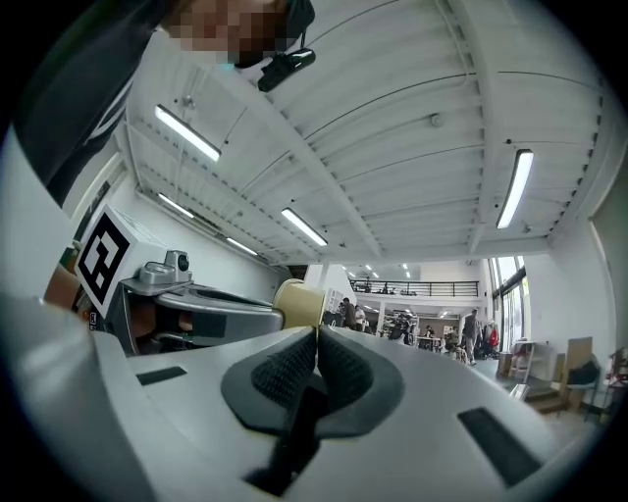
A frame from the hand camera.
The spot at column 412, row 175 has a depth from the camera of 1.85m.
From the viewpoint, the spot at column 181, row 209 is farther than the spot at column 249, row 121 by approximately 2.23m.
The spot at column 354, row 193 sits 2.57m from the camera.
The real-world distance between the spot at column 354, row 193 and the spot at column 412, row 175 is approximately 1.03m.
Relative to the camera, the spot at column 402, row 206 sits at a depth of 2.46m.
The depth of the spot at column 401, row 147 is 1.56m.
